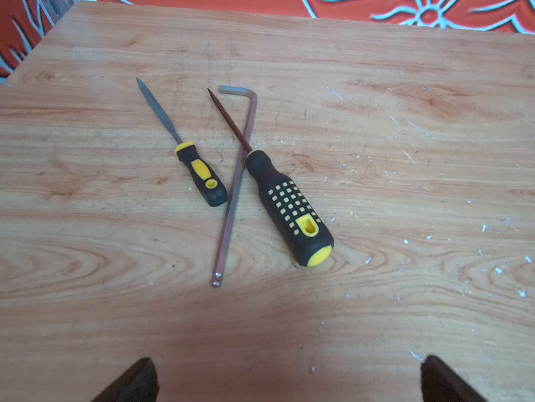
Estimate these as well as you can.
How far does the hand have to reach forward to get level with the small screwdriver seen at 308,238? Round it.

approximately 8 centimeters

Left or right of the gripper: the small screwdriver seen at 308,238?

right

